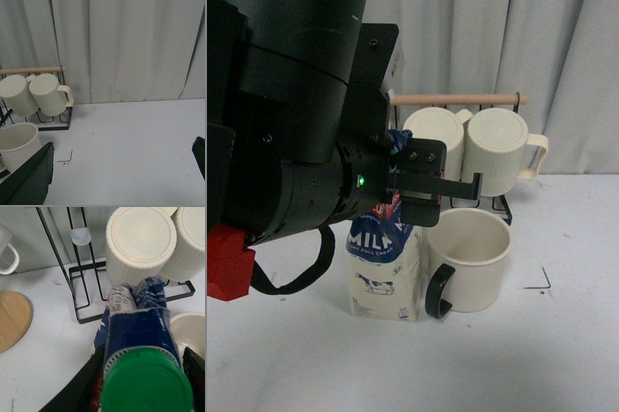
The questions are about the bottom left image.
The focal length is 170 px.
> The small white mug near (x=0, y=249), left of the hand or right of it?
Left
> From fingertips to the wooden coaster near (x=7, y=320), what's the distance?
Around 27.7 centimetres
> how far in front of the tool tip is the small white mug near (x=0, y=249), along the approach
Around 14.5 centimetres
